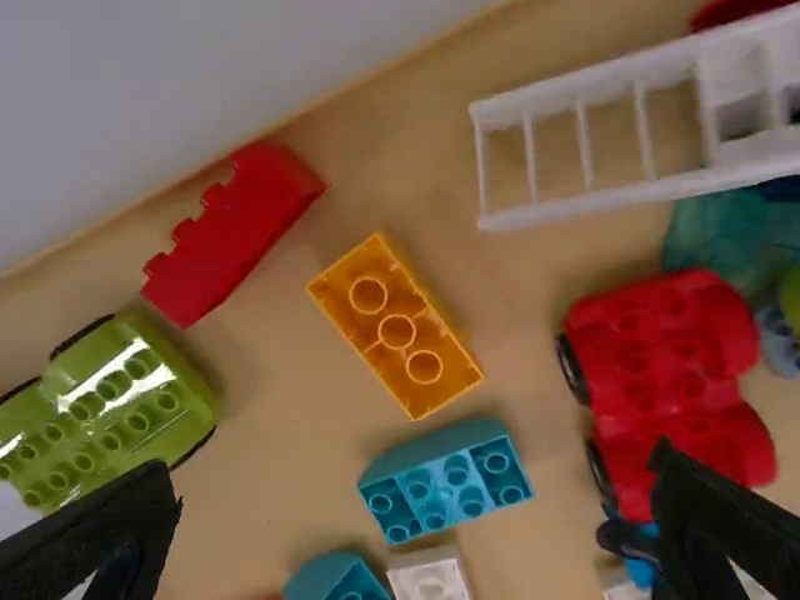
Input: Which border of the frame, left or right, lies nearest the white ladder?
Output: right
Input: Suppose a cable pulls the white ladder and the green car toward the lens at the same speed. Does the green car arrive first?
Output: no
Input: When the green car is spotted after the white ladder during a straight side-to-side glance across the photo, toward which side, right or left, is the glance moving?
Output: left
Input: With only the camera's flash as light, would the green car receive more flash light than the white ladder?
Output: no
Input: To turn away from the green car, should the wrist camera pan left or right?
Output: right
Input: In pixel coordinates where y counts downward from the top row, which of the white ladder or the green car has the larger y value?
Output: the green car
